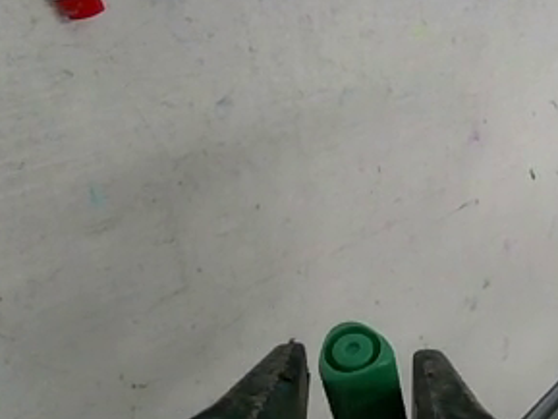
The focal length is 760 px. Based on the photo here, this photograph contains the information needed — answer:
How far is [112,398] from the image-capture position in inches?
9.49

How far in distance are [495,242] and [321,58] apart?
168 millimetres

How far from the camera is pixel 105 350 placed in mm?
237

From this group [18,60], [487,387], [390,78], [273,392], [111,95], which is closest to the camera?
[273,392]

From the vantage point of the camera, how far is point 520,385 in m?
0.45

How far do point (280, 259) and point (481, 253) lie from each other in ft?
0.50

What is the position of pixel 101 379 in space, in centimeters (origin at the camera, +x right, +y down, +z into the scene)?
(-5.4, 5.2, 23.8)

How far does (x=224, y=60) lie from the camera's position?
0.852 feet

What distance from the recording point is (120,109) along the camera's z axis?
23.4 cm

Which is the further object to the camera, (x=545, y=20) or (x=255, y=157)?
(x=545, y=20)

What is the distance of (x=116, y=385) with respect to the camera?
242 mm

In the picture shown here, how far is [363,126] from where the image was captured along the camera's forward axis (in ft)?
1.03

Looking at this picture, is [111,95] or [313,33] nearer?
[111,95]

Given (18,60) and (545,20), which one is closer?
(18,60)

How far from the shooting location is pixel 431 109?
0.35m

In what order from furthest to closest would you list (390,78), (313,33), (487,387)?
1. (487,387)
2. (390,78)
3. (313,33)

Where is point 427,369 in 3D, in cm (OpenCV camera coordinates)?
(2.5, 2.7, 12.3)

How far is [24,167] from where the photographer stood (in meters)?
0.21

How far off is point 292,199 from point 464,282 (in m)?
0.14

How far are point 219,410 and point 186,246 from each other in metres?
0.15

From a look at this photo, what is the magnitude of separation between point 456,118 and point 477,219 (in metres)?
0.06

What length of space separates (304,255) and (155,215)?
7.1 centimetres

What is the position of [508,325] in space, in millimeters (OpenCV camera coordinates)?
(134, 68, 428)
